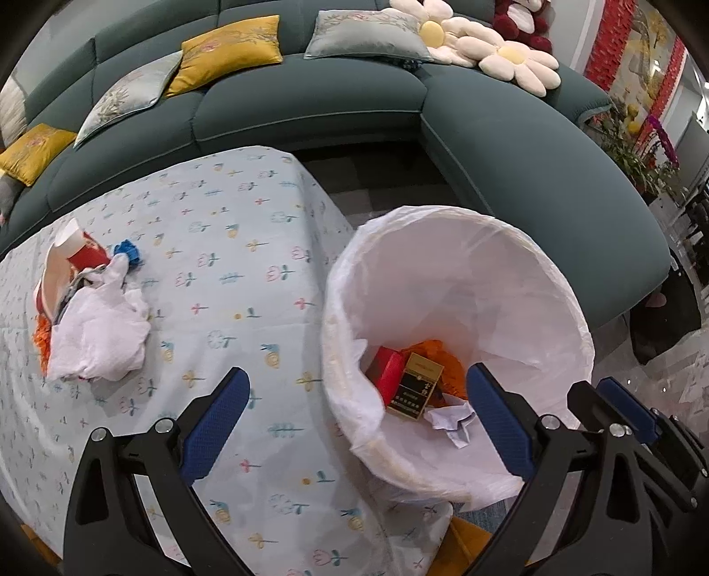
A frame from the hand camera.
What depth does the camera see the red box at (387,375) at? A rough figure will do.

37cm.

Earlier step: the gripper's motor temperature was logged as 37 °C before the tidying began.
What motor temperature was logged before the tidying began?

37 °C

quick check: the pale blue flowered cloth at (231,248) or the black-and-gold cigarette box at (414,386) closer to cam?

The pale blue flowered cloth.

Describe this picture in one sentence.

Black gripper fingers with blue pads reach over a table with a patterned cloth and a lined bin holding some rubbish, with a large sofa behind them.

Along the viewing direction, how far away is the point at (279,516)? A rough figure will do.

13cm.

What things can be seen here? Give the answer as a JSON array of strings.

["sofa", "cushions", "flower-shaped plush cushions", "table with a flowered cloth", "pile of crumpled rubbish", "bin with a white liner", "small boxes", "crumpled paper", "potted plant", "gripper fingers"]

